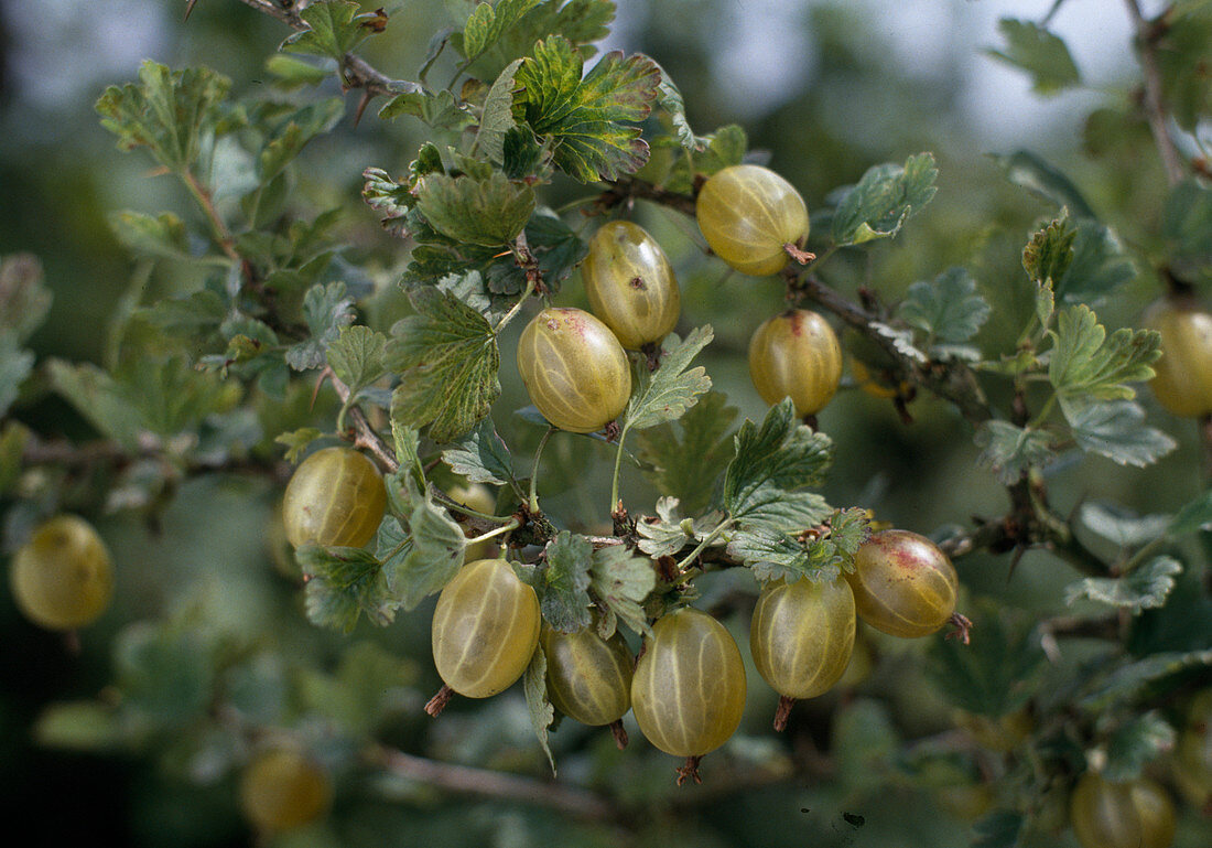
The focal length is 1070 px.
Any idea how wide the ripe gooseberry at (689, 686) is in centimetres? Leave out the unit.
1.6
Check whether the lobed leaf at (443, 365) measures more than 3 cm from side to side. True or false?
False
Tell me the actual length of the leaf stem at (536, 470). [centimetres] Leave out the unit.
1.3
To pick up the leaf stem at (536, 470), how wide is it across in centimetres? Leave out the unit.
0.1
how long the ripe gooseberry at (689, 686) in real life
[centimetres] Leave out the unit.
2.5
